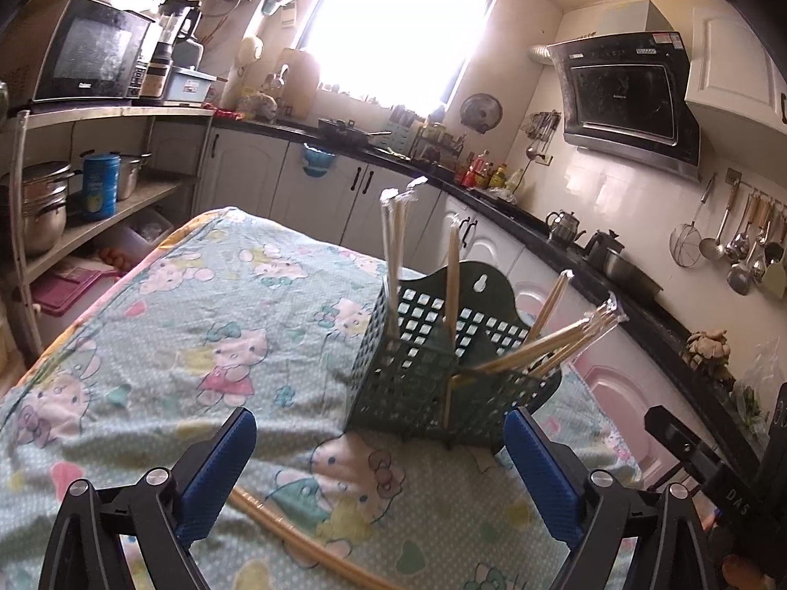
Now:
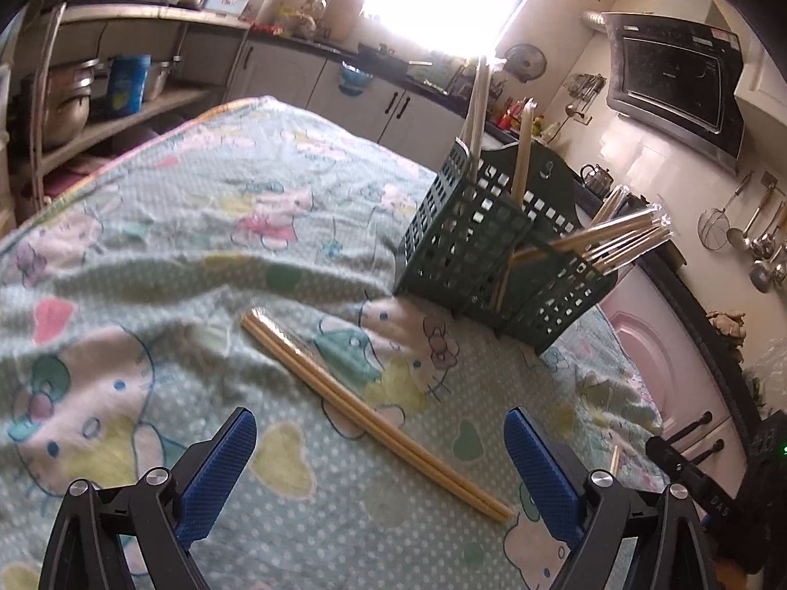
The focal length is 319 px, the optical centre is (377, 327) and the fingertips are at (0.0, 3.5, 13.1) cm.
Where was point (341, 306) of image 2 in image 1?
[294, 456]
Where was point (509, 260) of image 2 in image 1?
[448, 384]
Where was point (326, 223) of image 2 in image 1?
[279, 367]
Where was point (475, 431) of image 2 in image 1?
[418, 548]
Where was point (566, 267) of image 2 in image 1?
[502, 385]
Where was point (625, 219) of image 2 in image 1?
[555, 335]
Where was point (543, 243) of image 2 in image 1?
[474, 370]
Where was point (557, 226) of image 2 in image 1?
[500, 333]
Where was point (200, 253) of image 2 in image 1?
[173, 422]
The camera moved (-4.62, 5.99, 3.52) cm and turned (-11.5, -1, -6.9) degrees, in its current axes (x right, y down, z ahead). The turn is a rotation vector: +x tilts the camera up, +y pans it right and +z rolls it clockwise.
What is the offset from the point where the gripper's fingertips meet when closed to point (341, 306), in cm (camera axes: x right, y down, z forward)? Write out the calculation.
Match in image 1: (294, 456)
Lens distortion: too large to triangulate
Estimated depth ≈ 21.2 cm
Right of the camera = (x - centre x) × depth / focal length = (341 - 377) × 21.2 / 319 = -2.4 cm
Down from the camera = (y - centre y) × depth / focal length = (306 - 327) × 21.2 / 319 = -1.4 cm
From the fingertips = (right, down, depth) - fingertips = (-2.4, -1.4, 21.2) - (0.0, 3.5, 13.1) = (-2.4, -4.9, 8.1) cm
Between the fingers? no
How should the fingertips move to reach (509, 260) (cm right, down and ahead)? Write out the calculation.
Match in image 1: (448, 384)
Lens distortion: too large to triangulate
Estimated depth ≈ 23.1 cm
Right of the camera ≈ 10.3 cm
Down from the camera ≈ -5.2 cm
From the fingertips = (right, down, depth) - fingertips = (10.3, -5.2, 23.1) - (0.0, 3.5, 13.1) = (10.3, -8.7, 10.0) cm
Between the fingers? no
